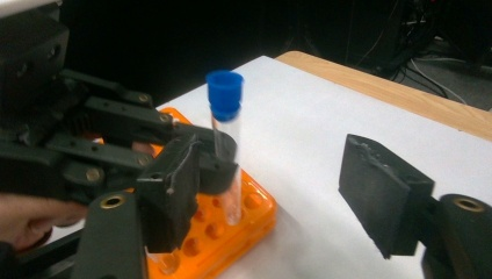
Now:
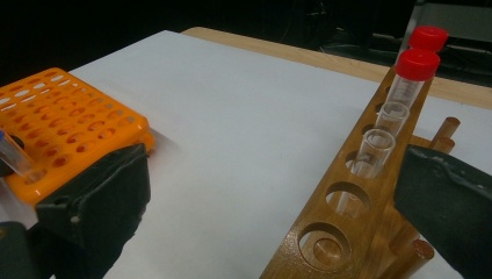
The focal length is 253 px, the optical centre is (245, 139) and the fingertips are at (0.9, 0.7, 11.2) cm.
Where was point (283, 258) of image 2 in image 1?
out of view
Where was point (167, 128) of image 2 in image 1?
[285, 199]
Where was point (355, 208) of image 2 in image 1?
out of view
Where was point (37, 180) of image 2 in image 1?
[173, 272]
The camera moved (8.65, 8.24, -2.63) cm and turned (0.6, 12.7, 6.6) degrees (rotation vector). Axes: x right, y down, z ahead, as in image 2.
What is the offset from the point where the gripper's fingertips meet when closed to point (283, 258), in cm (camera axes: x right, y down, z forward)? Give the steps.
Same point in image 1: out of view, so can't triangulate
Depth ≈ 11.3 cm
Right of the camera = (x − centre x) × depth / focal length = (283 − 245) × 11.3 / 253 = 1.7 cm
Down from the camera = (y − centre y) × depth / focal length = (258 − 139) × 11.3 / 253 = 5.3 cm
From the fingertips = (right, down, depth) − fingertips = (1.7, 5.3, 11.3) − (0.9, 0.7, 11.2) = (0.8, 4.6, 0.1) cm
Between the fingers? no
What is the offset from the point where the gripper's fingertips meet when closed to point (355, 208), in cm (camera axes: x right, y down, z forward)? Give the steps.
Same point in image 1: out of view, so can't triangulate
Depth ≈ 14.0 cm
Right of the camera = (x − centre x) × depth / focal length = (355 − 245) × 14.0 / 253 = 6.1 cm
Down from the camera = (y − centre y) × depth / focal length = (208 − 139) × 14.0 / 253 = 3.8 cm
From the fingertips = (right, down, depth) − fingertips = (6.1, 3.8, 14.0) − (0.9, 0.7, 11.2) = (5.2, 3.1, 2.8) cm
Between the fingers? no
